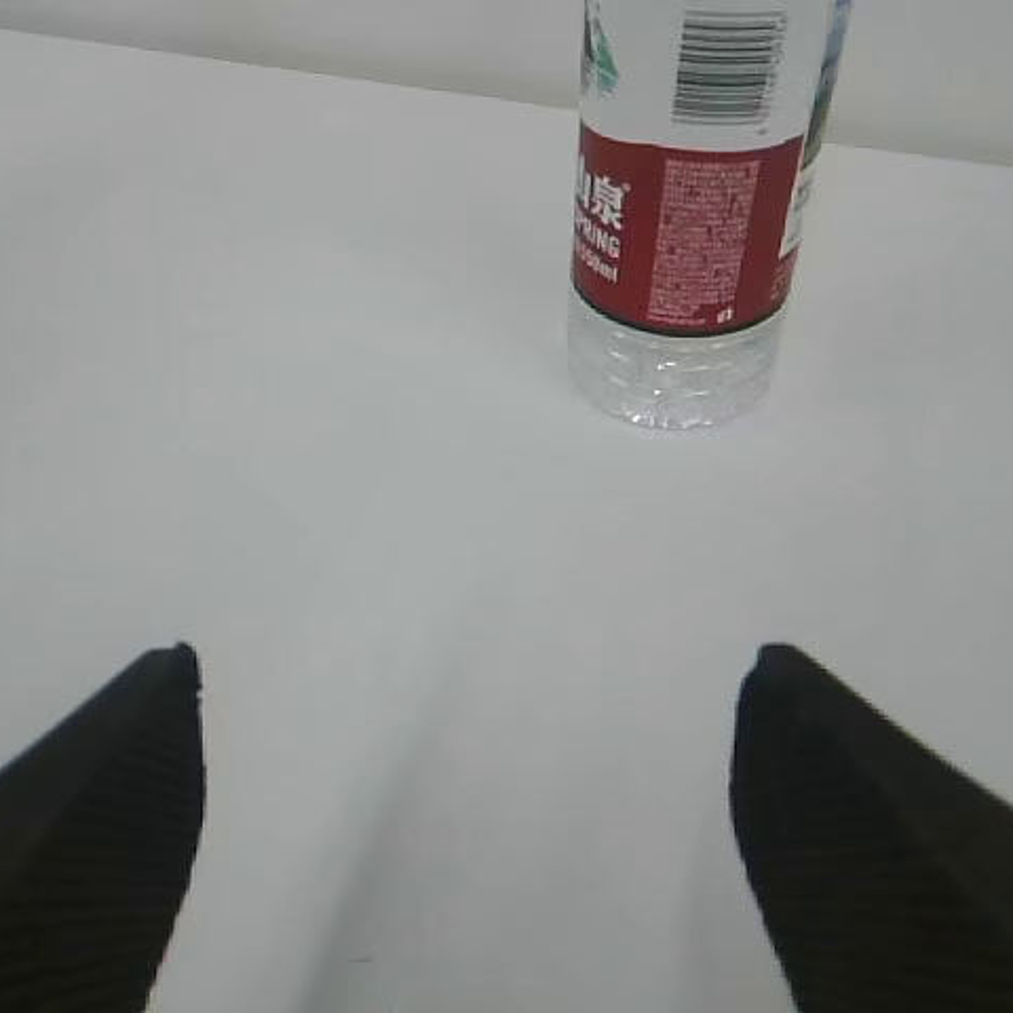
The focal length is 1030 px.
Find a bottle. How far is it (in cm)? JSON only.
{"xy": [708, 93], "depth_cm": 23.9}
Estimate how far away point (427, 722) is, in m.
0.238
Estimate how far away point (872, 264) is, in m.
0.374
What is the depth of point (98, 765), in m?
0.087
